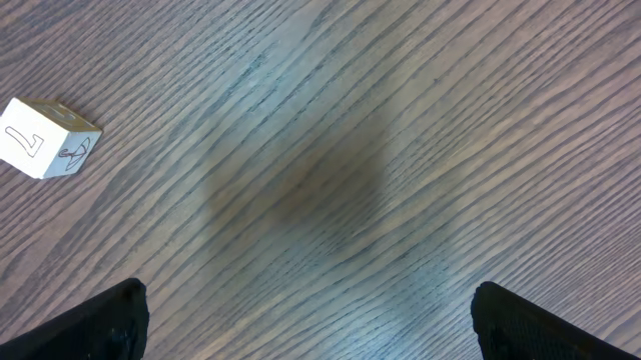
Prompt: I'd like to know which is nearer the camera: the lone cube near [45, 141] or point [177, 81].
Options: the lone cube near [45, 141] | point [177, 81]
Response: the lone cube near [45, 141]

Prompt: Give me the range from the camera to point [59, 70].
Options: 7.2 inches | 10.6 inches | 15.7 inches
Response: 7.2 inches

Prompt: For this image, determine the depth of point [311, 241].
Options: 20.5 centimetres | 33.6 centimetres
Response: 20.5 centimetres

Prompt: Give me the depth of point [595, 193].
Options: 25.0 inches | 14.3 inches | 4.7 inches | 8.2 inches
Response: 8.2 inches

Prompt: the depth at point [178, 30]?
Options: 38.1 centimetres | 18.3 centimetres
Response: 18.3 centimetres

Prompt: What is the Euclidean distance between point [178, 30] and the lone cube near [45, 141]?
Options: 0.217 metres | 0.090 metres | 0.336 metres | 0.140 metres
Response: 0.090 metres

